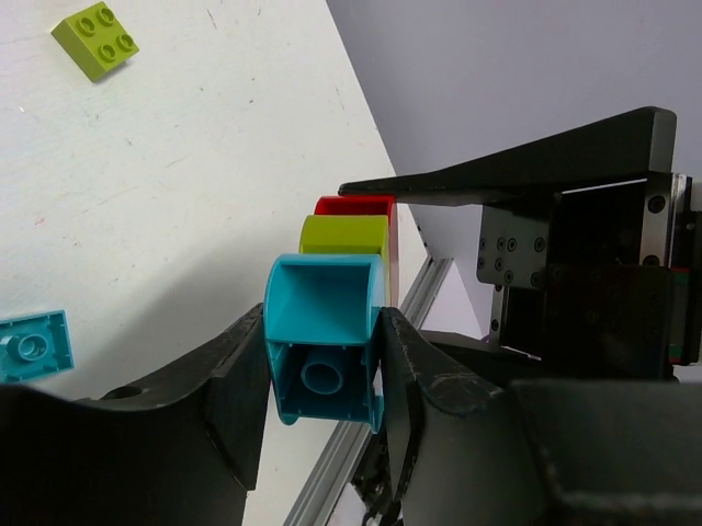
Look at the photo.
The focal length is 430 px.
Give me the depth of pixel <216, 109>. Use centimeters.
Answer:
34.5 cm
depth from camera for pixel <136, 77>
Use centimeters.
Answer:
29.2 cm
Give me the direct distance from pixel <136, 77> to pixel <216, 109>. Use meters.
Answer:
0.066 m
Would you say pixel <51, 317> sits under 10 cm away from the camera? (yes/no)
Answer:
no
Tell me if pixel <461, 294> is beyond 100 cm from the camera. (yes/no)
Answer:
no
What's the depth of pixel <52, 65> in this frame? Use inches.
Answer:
9.8 in
